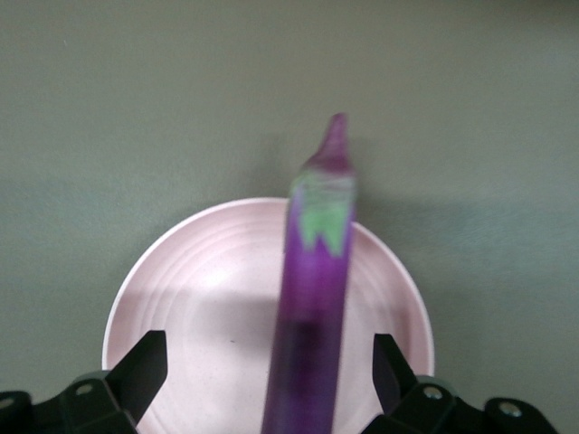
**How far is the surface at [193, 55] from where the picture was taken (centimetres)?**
23.8 centimetres

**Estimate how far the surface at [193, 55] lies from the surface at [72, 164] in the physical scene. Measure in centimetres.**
11.0 centimetres

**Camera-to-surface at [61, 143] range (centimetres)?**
23.5 centimetres

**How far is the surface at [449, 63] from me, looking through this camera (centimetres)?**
24.3 centimetres

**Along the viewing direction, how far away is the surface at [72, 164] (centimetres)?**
23.5 centimetres

